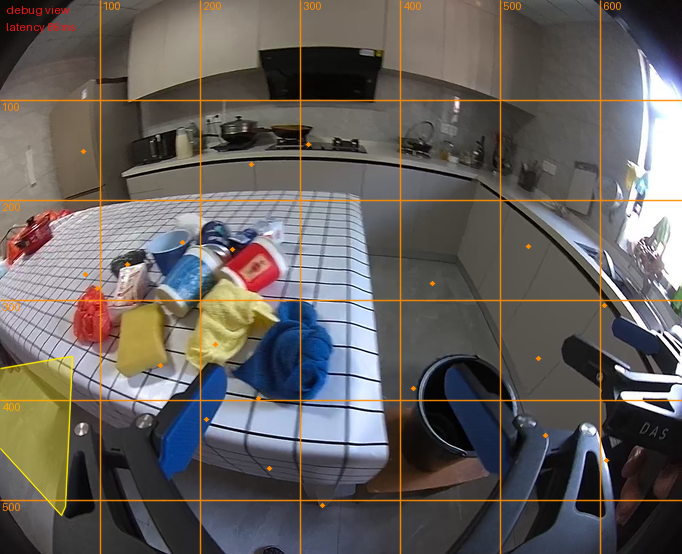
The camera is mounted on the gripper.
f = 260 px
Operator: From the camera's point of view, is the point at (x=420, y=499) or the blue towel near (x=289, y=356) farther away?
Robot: the point at (x=420, y=499)
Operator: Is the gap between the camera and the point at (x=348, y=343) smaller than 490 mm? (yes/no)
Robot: yes
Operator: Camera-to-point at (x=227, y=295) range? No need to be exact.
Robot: 283 mm
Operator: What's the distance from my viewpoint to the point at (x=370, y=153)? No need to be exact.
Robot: 1631 mm
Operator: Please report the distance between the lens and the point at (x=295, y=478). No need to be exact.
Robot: 253 mm
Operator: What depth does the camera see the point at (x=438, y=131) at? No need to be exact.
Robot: 1812 mm
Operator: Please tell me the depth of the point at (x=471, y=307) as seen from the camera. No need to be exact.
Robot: 1635 mm
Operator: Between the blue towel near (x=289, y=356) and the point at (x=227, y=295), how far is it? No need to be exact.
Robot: 106 mm
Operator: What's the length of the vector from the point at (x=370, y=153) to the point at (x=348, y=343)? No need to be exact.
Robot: 1699 mm
